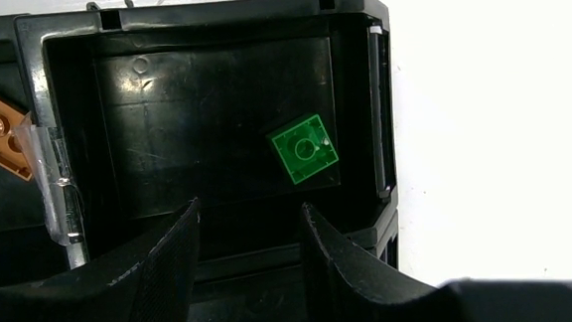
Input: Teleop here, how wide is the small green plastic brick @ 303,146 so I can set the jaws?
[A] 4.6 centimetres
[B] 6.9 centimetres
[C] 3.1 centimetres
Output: [C]
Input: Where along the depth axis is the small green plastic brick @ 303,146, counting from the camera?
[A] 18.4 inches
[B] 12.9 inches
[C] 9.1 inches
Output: [C]
